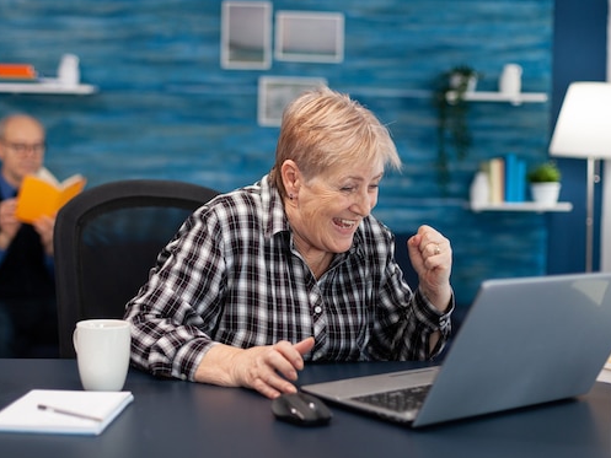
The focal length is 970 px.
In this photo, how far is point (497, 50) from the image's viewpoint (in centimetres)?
535

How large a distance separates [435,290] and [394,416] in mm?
566

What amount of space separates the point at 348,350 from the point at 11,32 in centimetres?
380

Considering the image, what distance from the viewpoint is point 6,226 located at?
3879 millimetres

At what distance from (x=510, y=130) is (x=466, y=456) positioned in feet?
14.5

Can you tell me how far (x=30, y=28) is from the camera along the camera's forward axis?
5.11 m

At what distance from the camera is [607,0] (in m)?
5.46

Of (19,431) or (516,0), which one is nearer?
(19,431)

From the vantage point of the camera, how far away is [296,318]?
6.10 feet

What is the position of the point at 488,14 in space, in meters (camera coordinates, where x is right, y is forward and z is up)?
(1.00, 5.33, 1.18)

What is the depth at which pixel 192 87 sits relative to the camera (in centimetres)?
523

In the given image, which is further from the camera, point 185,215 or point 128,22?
point 128,22

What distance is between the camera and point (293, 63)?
208 inches

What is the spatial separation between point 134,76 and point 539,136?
2239 millimetres

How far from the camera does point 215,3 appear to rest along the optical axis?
17.0ft

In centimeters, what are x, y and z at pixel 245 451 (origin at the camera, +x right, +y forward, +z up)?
(-7, 112, -26)

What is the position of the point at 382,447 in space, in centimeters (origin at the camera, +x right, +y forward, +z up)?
(9, 115, -26)

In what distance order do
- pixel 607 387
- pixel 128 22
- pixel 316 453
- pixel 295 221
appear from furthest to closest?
pixel 128 22, pixel 295 221, pixel 607 387, pixel 316 453

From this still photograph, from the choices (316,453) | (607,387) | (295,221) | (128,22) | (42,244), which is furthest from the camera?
(128,22)

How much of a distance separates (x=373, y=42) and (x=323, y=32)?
0.27 meters

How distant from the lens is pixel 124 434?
1.19m

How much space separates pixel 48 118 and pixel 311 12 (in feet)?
4.99

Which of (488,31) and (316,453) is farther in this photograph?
(488,31)
